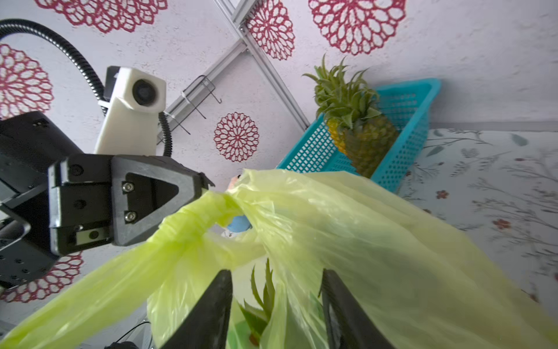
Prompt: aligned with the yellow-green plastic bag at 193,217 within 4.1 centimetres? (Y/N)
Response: N.

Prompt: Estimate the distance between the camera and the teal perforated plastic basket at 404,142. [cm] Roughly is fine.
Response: Approx. 30 centimetres.

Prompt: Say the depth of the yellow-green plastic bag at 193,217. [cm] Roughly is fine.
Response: Approx. 11 centimetres.

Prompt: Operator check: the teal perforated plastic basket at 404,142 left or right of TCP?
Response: Right.

